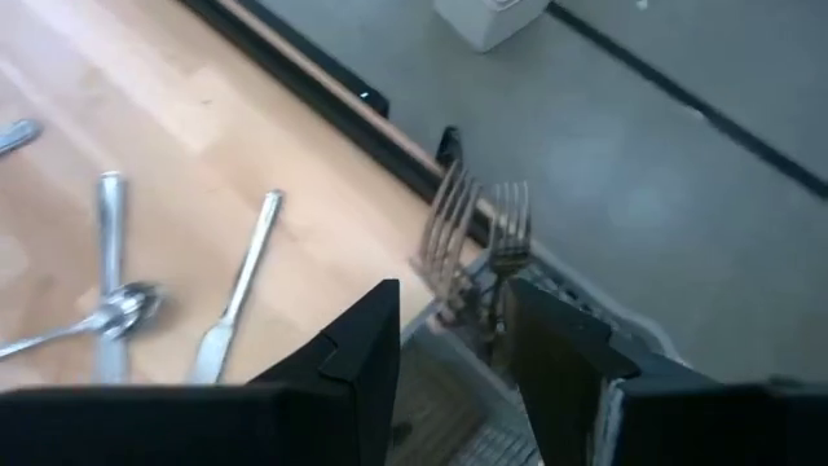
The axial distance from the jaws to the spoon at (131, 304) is 16 cm.
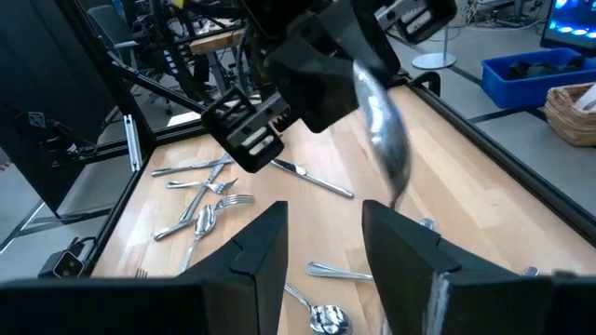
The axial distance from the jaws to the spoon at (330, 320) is 16 cm.
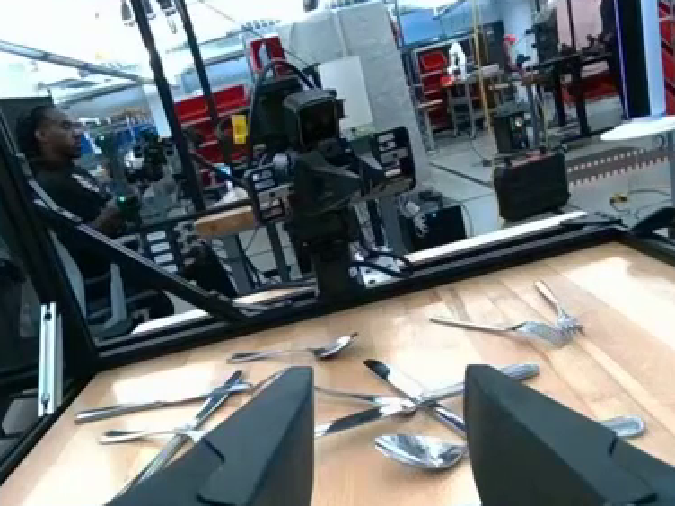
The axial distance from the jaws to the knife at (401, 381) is 37 cm.
